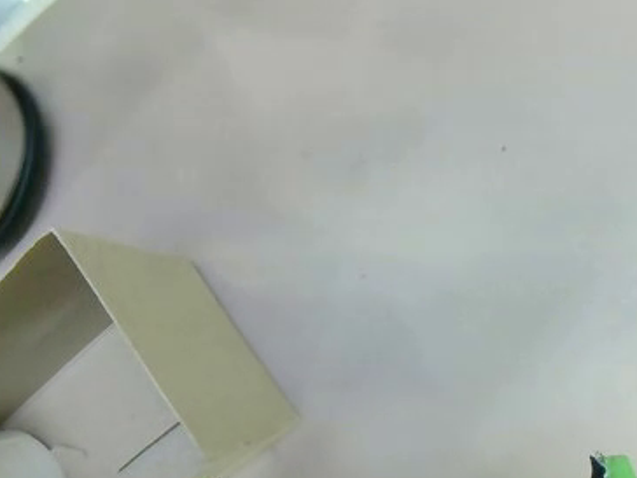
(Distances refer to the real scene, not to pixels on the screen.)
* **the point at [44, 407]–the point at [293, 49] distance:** 200 mm
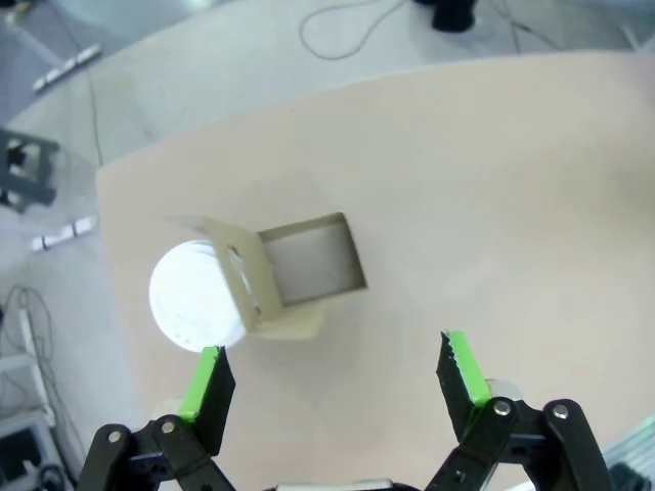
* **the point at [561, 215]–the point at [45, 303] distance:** 1964 mm
